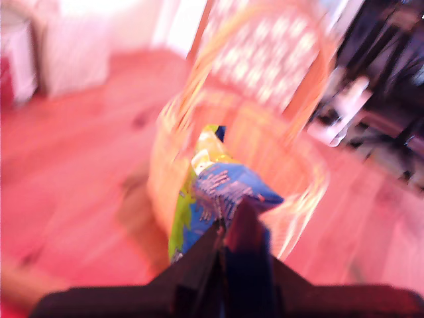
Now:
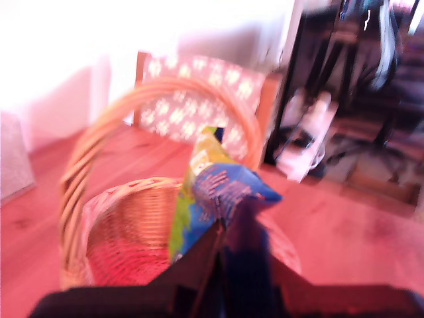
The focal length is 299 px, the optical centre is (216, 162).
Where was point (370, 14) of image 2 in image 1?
out of view
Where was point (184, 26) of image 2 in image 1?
out of view
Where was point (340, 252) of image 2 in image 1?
[352, 204]
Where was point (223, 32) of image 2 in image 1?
out of view
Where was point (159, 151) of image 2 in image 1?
[210, 86]
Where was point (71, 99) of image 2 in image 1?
[142, 16]
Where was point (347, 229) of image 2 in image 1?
[362, 190]
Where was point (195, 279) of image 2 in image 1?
on the gripper
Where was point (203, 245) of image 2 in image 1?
on the gripper
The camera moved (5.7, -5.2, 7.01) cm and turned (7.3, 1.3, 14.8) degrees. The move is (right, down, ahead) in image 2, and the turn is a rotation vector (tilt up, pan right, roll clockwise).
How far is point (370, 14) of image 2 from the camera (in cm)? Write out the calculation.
In image 1: out of view, so can't triangulate
Depth ≈ 165.0 cm
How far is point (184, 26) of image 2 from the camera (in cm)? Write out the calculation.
In image 1: out of view, so can't triangulate
Depth ≈ 84.9 cm
